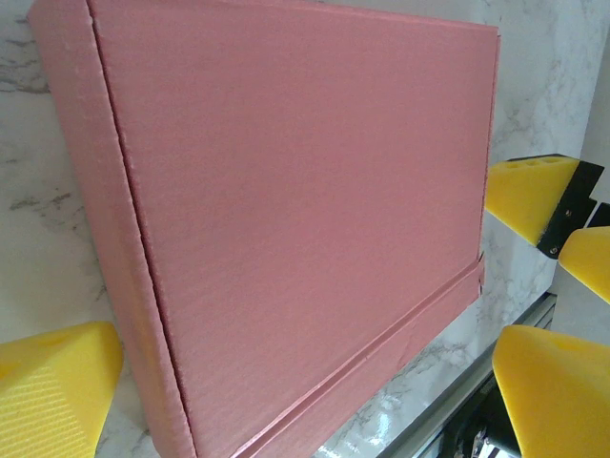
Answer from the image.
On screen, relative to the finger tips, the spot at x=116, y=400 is lower.
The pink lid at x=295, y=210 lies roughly 4 cm from the fingertips.
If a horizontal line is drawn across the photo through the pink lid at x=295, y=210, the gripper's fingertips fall below it.
